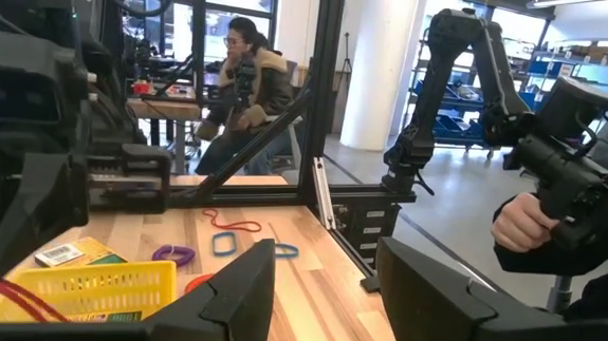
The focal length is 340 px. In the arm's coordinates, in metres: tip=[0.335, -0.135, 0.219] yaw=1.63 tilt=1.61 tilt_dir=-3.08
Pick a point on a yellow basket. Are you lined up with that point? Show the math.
Yellow basket: at (124, 290)
Going straight down, the gripper lands: below the picture
Gap right in the picture ≈ -0.185 m
Gap up in the picture ≈ 0.229 m
Picture right, in the arm's axes = (cos(yaw), sin(yaw)) = (cos(1.63), sin(1.63)) = (-0.059, 0.998)
Picture up, in the arm's axes = (-sin(yaw), cos(yaw)) = (-0.998, -0.059)
Move = gap right · picture right + gap up · picture up = -0.185 · (-0.059, 0.998) + 0.229 · (-0.998, -0.059) = (-0.218, -0.198) m
Goal = tip + move = (0.335, -0.135) + (-0.218, -0.198) = (0.117, -0.333) m
Length of the move = √((-0.218)² + (-0.198)²) = 0.294 m
Lined up (within 0.02 m)? 0.294 ≥ 0.02, so no
